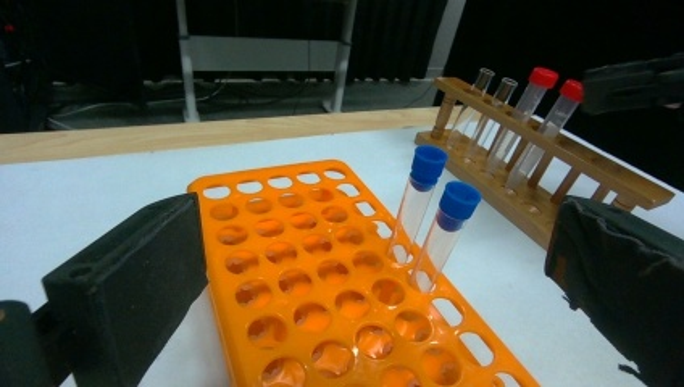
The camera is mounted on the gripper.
[request] Answer false or true: the blue cap @ <431, 157> is to the right of the red cap @ <542, 76>.
Options: false | true
[reply] false
[request] Under the rule 'ignore the blue cap @ <431, 157> unless it is the nearer of it and the red cap @ <542, 76> to the lens', is the blue cap @ <431, 157> ignored?
Options: no | yes
[reply] no
